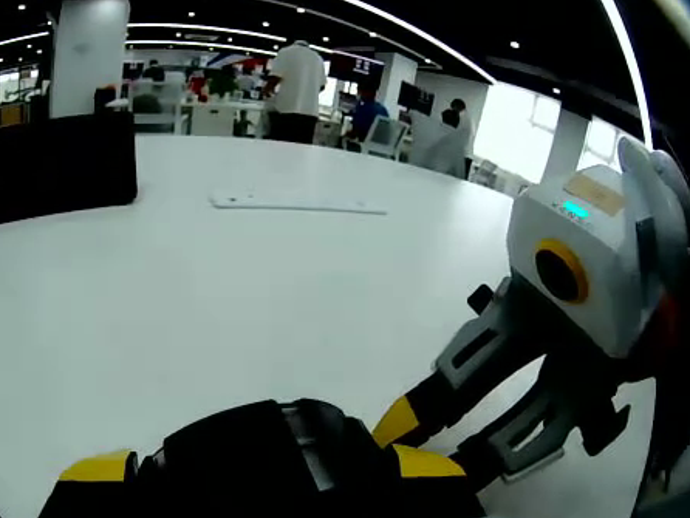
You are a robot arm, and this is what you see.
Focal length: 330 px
What's the camera's distance to the spot at pixel (78, 439)? I need it in m.
=> 0.109 m
What's the camera's distance to the spot at pixel (324, 50)? I need it in m.
=> 5.450 m
What's the camera's distance to the spot at pixel (290, 393)? I need it in m.
=> 0.190 m
What's the camera's distance to the spot at pixel (140, 371)? I need it in m.
=> 0.164 m
What's the camera's distance to the spot at pixel (101, 101)? I need it in m.
=> 3.232 m
